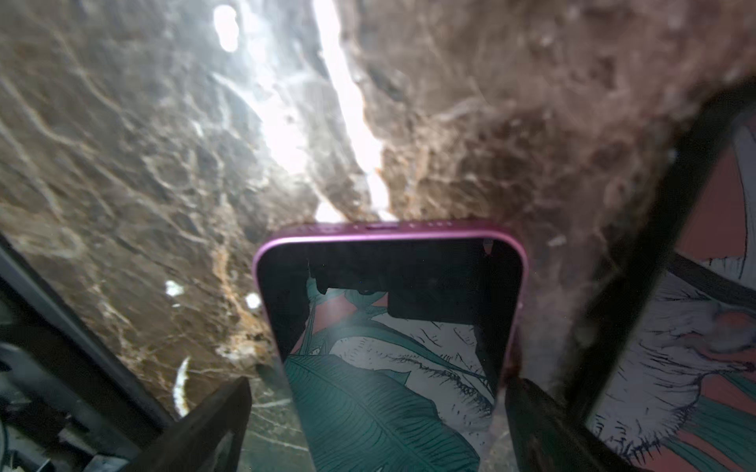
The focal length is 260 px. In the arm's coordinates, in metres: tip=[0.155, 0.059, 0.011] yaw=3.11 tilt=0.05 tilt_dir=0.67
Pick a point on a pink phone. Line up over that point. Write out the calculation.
Pink phone: at (389, 327)
Spot straight below the gripper: (376, 390)
Offset right in the image: about 0.003 m
Offset up in the image: about 0.030 m
Image right, in the arm's axes = (cos(yaw), sin(yaw)) = (cos(3.11), sin(3.11)) = (-1.000, 0.032)
Image up, in the arm's axes = (-sin(yaw), cos(yaw)) = (-0.032, -1.000)
Move = offset right * image right + offset up * image up = 0.003 * (-1.000, 0.032) + 0.030 * (-0.032, -1.000) = (-0.004, -0.030) m
Goal = tip + move = (0.155, 0.059) + (-0.004, -0.030) = (0.151, 0.029) m
Distance to move = sqrt((-0.004)^2 + (-0.030)^2) = 0.030 m
Lined up already (within 0.02 m)? 0.030 >= 0.02, so no
